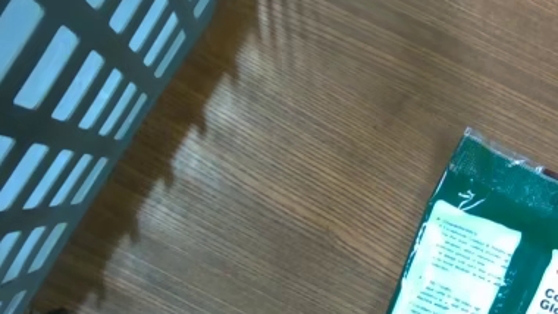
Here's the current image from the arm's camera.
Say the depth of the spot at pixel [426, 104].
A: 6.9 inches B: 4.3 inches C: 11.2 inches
C
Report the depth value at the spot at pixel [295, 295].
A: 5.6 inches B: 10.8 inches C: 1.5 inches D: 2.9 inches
B
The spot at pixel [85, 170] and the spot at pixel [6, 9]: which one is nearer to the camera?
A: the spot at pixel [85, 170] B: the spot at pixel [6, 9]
B
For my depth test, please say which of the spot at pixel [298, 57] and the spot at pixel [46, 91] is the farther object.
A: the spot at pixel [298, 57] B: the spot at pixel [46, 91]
A
